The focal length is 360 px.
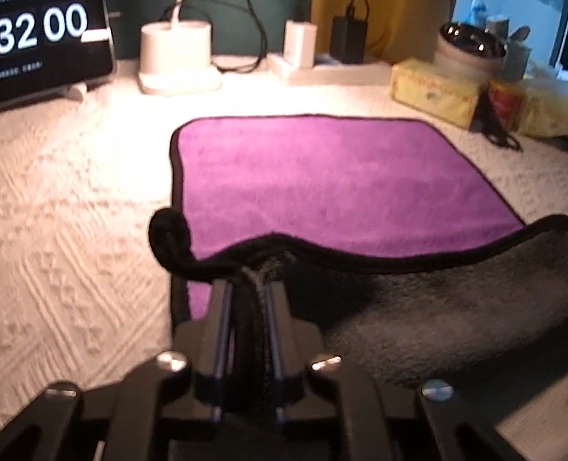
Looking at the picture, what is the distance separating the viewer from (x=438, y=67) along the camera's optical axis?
44.9 cm

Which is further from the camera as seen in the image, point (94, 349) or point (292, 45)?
point (292, 45)

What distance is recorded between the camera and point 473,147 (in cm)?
38.3

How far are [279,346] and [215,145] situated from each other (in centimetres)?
25.0

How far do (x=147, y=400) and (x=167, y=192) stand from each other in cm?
21.0

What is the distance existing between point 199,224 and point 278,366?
0.534 ft

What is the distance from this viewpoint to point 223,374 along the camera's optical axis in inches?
3.11

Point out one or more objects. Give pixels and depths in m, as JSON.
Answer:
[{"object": "lit desk lamp", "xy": [177, 54], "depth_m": 0.395}, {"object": "tablet clock", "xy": [19, 43], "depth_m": 0.299}, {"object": "purple towel", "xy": [324, 172], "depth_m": 0.293}]

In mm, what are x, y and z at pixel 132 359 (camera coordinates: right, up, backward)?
(-73, -65, -158)

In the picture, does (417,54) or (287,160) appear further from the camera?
(417,54)

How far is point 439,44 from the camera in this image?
464 millimetres

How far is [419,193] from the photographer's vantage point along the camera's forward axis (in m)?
0.289

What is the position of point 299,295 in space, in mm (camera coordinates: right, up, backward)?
(7, -27, -149)

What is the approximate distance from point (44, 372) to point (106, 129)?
0.250 m

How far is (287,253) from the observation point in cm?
14.5

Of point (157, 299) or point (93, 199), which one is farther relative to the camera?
point (93, 199)

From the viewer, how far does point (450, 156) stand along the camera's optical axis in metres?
0.348

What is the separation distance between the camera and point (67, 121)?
0.318m
